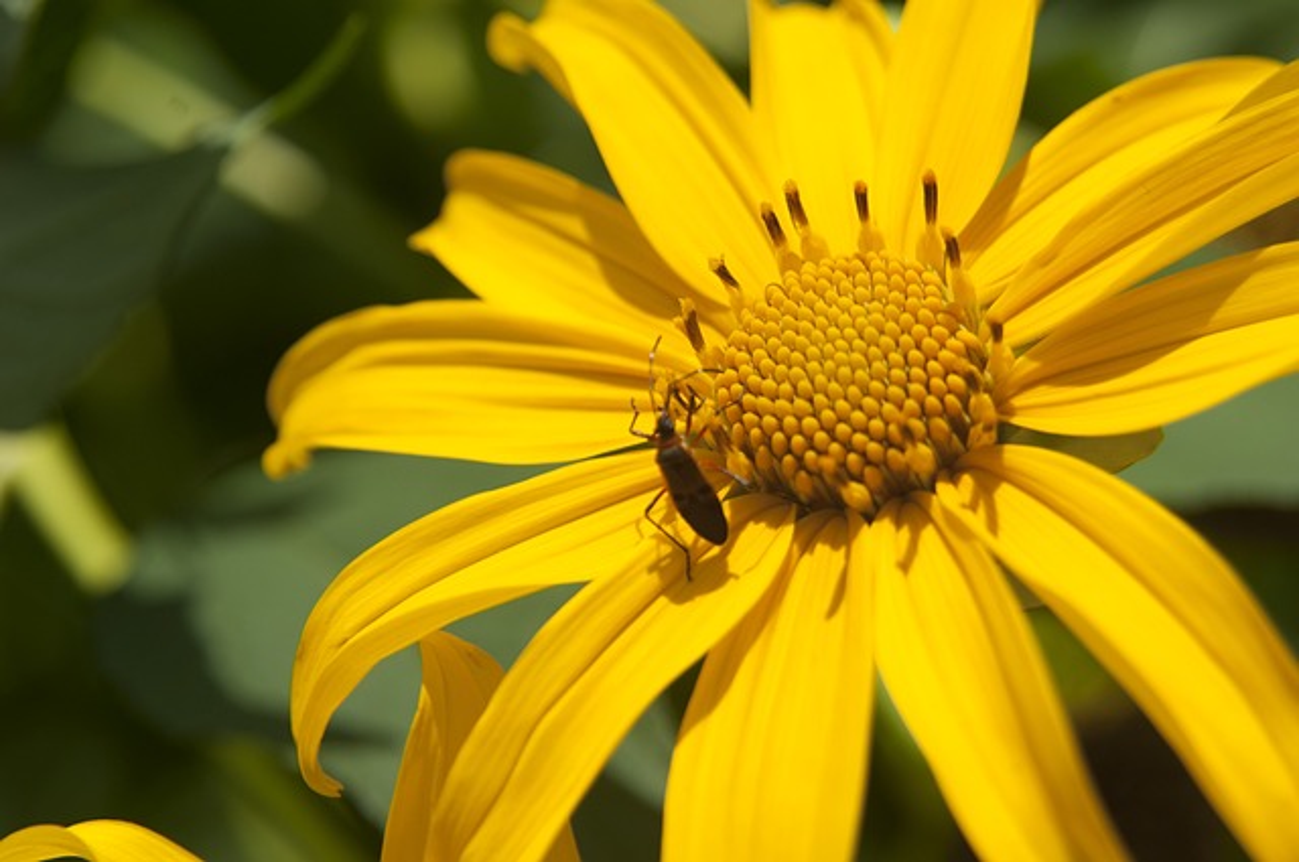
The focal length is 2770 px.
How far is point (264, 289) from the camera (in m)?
0.289
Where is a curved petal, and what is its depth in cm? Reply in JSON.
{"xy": [461, 386], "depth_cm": 21.5}
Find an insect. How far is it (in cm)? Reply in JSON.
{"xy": [680, 469], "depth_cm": 19.6}
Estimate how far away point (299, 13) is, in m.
0.294
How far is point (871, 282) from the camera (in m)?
0.206
